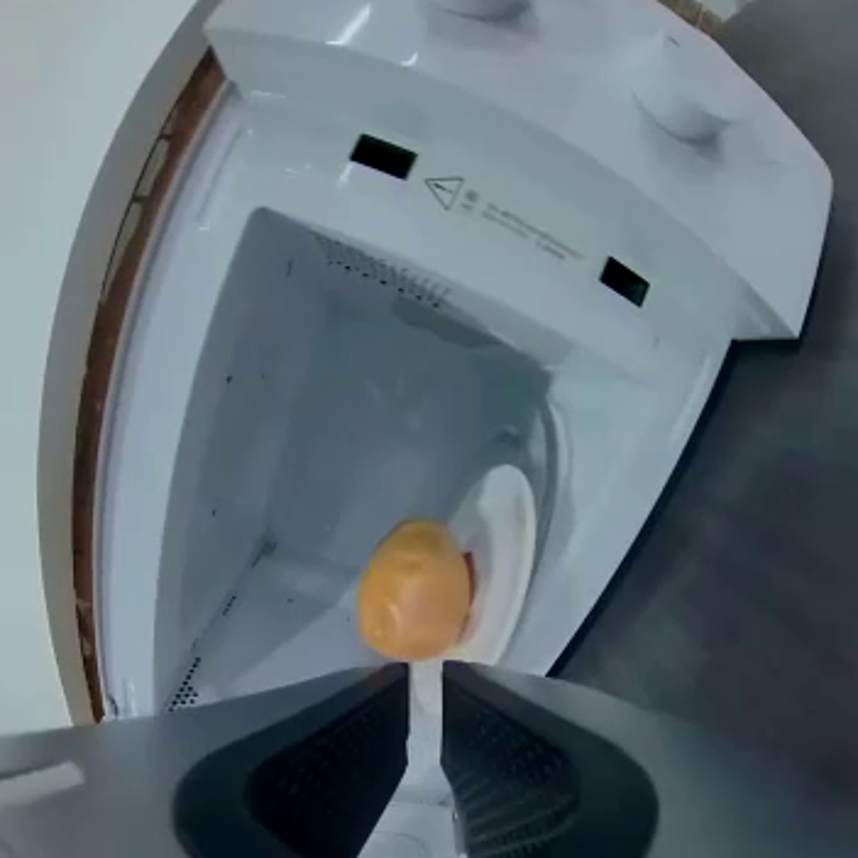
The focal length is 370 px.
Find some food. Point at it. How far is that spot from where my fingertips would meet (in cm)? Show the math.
Where the fingertips would meet: pixel (404, 658), depth ~ 10.7 cm
Food: pixel (414, 590), depth ~ 19.1 cm
Ahead = object depth - fingertip depth = 19.1 - 10.7 = 8.4 cm
Right of the fingertips ~ 0.0 cm
Down from the fingertips ~ 0.3 cm
Distance = sqrt(ahead**2 + right**2 + down**2) = sqrt(8.4**2 + 0.0**2 + 0.3**2) = 8.4 cm
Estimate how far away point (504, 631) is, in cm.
18.4
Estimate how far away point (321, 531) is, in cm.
40.6
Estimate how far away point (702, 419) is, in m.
0.166
